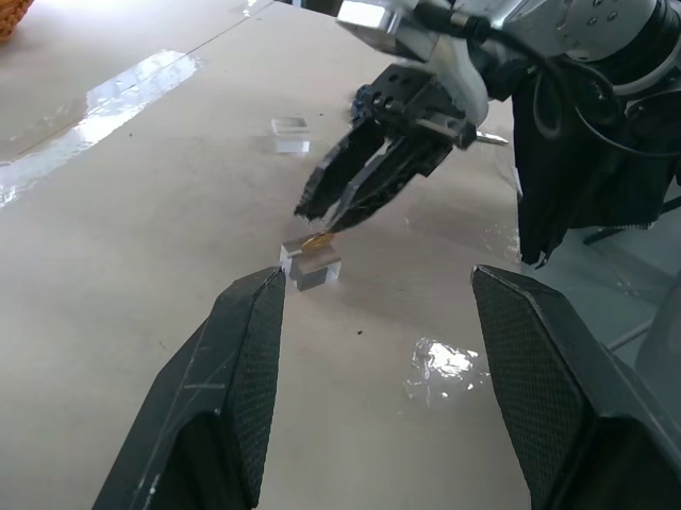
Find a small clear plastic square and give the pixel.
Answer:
[311, 264]

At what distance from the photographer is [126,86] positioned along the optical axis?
38.3 cm

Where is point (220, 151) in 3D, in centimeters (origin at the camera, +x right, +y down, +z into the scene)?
(-9.8, -8.4, 34.1)

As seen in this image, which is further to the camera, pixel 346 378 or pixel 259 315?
pixel 346 378

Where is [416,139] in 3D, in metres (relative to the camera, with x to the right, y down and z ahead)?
(0.041, -0.063, 0.230)

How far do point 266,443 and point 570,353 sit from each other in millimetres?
53

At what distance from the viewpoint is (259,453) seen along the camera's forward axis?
0.070 metres

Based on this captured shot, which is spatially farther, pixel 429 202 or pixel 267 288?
pixel 429 202

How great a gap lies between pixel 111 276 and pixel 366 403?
153 mm

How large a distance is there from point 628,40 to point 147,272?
31.7 cm

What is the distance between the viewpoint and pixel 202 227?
27.2cm

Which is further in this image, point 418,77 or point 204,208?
point 204,208

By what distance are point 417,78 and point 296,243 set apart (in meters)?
0.116

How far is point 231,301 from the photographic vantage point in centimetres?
7.6

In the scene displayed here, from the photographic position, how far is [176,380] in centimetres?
6.3

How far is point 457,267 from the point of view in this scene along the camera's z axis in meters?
0.289

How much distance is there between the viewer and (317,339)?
22.4cm

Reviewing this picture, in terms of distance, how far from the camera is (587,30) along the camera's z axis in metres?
0.243
